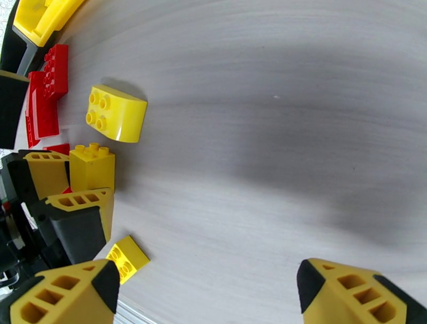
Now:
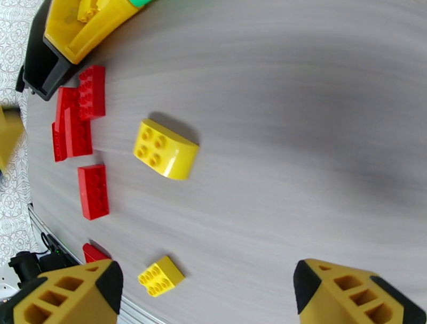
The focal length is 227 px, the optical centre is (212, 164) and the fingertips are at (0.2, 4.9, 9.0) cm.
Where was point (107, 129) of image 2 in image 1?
[69, 105]
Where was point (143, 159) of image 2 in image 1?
[93, 124]
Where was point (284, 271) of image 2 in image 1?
[260, 251]
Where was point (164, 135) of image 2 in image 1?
[108, 94]
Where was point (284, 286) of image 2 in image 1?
[261, 269]
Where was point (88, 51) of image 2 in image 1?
[51, 32]
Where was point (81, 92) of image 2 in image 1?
[46, 73]
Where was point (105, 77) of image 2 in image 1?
[68, 53]
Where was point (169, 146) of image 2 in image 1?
[114, 105]
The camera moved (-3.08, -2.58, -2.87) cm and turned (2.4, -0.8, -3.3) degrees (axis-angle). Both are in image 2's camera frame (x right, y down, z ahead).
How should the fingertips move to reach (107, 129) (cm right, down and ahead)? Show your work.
Same point in image 1: (69, 105)
Lens distortion: too large to triangulate
Estimated depth ~ 24.1 cm
Right of the camera ~ -12.3 cm
Down from the camera ~ -4.2 cm
Offset = (right, down, depth) - fingertips = (-12.3, -4.2, 24.1) - (0.2, 4.9, 9.0) = (-12.5, -9.1, 15.1) cm
If I closed now, would that point be between the fingertips? no
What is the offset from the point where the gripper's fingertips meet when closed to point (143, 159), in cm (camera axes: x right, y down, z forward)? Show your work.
Same point in image 1: (93, 124)
Lens distortion: too large to triangulate
Estimated depth ~ 18.8 cm
Right of the camera ~ -5.9 cm
Down from the camera ~ -0.5 cm
Offset = (right, down, depth) - fingertips = (-5.9, -0.5, 18.8) - (0.2, 4.9, 9.0) = (-6.1, -5.4, 9.8) cm
If I closed now, would that point be between the fingertips? no
